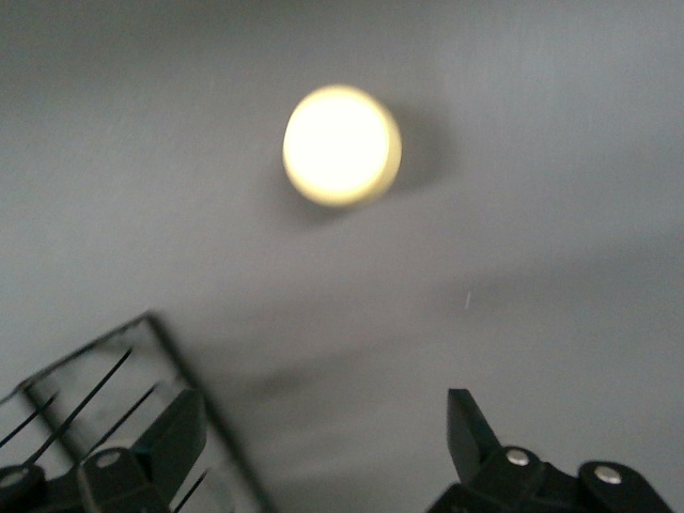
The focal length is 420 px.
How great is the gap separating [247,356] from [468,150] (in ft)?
0.774

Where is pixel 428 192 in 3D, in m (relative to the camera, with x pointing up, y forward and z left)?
(0.048, 0.307, -0.062)

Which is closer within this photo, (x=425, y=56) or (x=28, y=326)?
(x=425, y=56)

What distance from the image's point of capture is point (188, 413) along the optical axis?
5.45 inches

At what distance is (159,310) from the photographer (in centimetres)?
33.4

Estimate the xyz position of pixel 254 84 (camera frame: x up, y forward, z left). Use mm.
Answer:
(125, 296, 65)

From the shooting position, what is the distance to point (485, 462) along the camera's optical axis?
107 millimetres

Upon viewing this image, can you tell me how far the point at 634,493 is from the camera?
0.090 metres

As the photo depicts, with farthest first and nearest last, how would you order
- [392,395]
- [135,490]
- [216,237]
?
[392,395], [216,237], [135,490]

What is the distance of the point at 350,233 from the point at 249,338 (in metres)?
0.118

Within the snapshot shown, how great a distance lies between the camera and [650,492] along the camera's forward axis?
0.301 feet

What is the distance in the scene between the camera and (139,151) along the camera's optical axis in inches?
12.17

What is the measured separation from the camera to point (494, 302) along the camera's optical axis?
321mm

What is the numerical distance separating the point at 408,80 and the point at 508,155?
0.294 feet

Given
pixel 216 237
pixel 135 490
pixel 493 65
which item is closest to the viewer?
pixel 135 490

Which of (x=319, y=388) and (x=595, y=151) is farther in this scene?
(x=319, y=388)

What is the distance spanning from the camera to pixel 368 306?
0.326m

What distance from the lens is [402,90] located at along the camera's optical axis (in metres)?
0.293

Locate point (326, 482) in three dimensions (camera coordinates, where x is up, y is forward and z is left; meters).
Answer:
(-0.196, 0.360, 0.016)

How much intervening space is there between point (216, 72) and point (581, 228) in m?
0.292

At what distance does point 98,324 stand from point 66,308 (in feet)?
0.095

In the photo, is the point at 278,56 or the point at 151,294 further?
the point at 151,294

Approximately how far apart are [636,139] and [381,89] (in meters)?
0.186
